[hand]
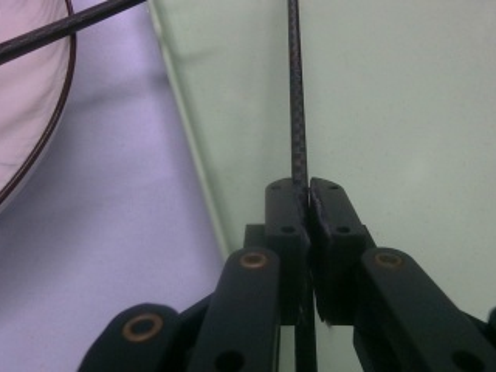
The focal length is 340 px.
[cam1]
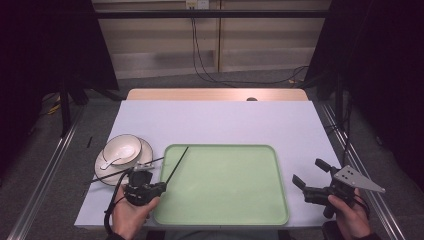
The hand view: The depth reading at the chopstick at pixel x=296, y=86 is 124 mm.
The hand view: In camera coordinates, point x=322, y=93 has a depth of 157 mm.
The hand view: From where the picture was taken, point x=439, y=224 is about 145 mm away.
